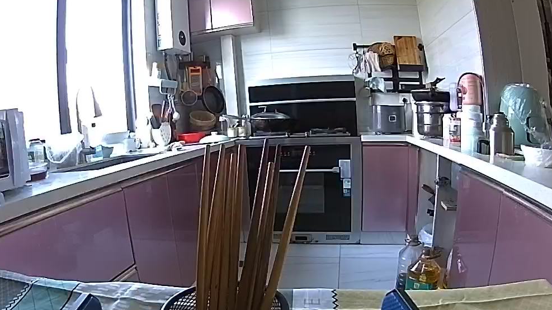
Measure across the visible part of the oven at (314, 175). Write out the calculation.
True span ≈ 76.6 cm
Endpoints: (314, 137), (314, 242)
Span in pixels = 242 − 137 = 105 px
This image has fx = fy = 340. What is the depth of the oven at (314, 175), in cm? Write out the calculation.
Distance = focal length × true span / span in pixels = 340 × 76.6 / 105 = 248.0 cm
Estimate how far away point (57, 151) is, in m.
1.48
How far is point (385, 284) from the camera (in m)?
1.80
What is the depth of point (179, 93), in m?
2.69
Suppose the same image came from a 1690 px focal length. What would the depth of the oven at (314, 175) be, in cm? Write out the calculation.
Distance = focal length × true span / span in pixels = 1690 × 76.6 / 105 = 1232.9 cm
